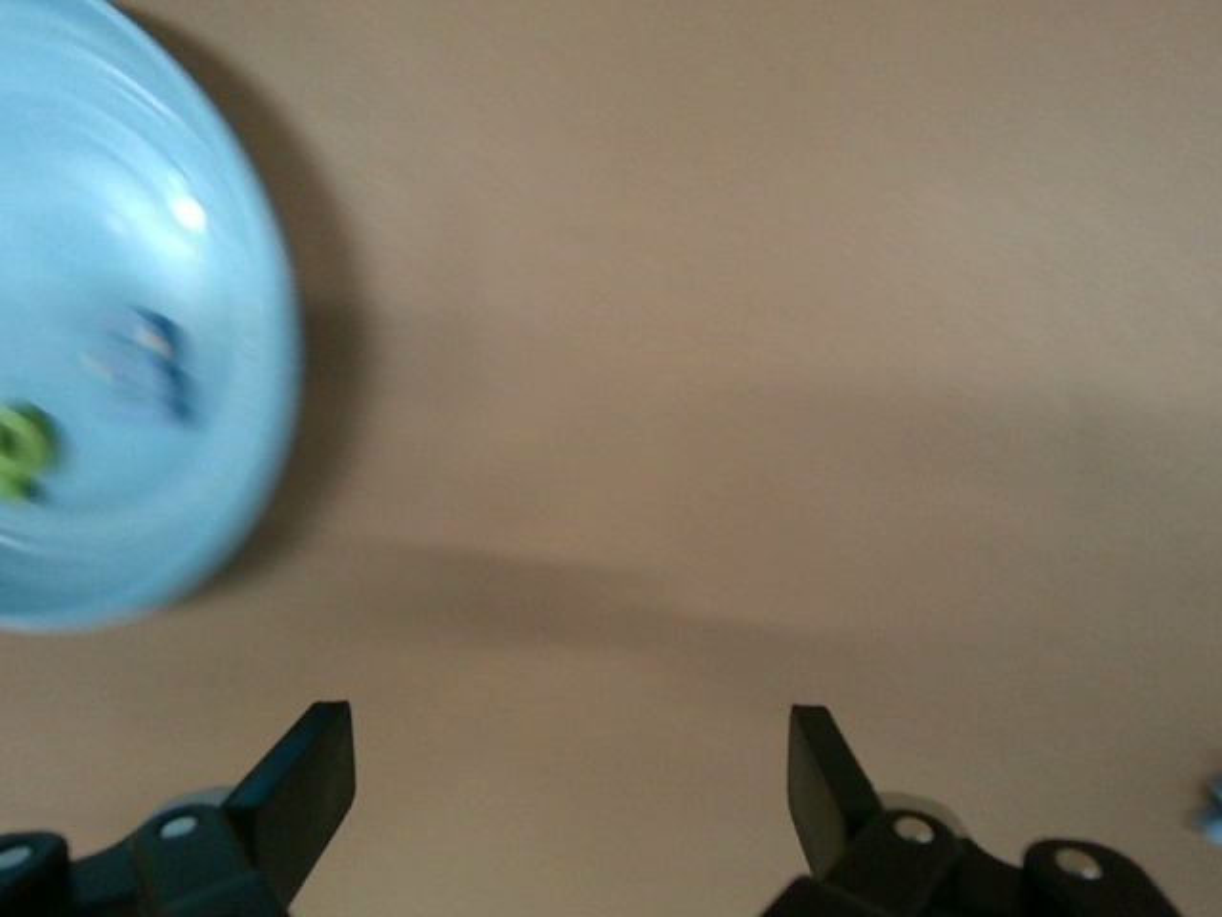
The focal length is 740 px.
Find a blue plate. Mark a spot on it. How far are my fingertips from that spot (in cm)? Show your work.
Where the fingertips would meet: at (570, 746), depth ≈ 16.4 cm
Blue plate: at (149, 342), depth ≈ 23.9 cm
Ahead = object depth − fingertip depth = 23.9 − 16.4 = 7.5 cm
Right of the fingertips ≈ -14.2 cm
Down from the fingertips ≈ -10.3 cm
Total distance = √(ahead² + right² + down²) = √(7.5² + (-14.2)² + (-10.3)²) = 19.1 cm
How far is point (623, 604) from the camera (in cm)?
25.1
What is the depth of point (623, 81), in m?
0.217
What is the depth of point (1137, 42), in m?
0.204
